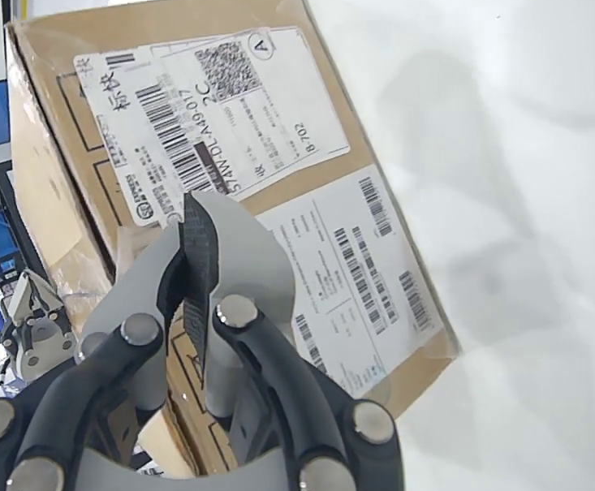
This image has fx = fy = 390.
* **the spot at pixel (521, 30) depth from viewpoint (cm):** 17
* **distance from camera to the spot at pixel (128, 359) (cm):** 7
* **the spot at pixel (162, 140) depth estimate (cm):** 17
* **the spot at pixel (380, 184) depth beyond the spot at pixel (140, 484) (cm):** 18
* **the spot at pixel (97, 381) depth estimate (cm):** 7
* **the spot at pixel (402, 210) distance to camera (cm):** 25
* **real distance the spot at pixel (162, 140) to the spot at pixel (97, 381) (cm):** 13
